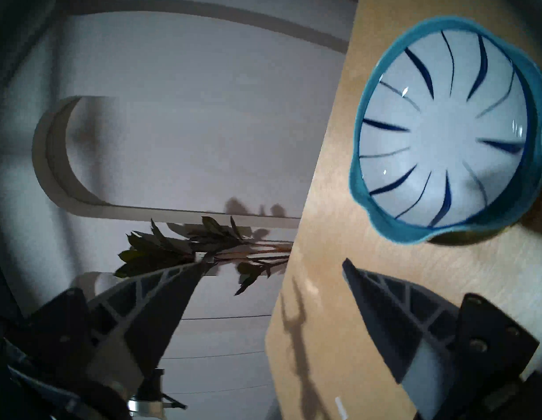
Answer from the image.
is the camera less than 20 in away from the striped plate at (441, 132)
yes
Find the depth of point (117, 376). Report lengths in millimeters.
57 mm
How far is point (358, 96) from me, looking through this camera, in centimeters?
34.9 cm
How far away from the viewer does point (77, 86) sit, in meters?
0.985 m
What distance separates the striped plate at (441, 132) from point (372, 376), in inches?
13.4 in
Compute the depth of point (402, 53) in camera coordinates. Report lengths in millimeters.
210 mm
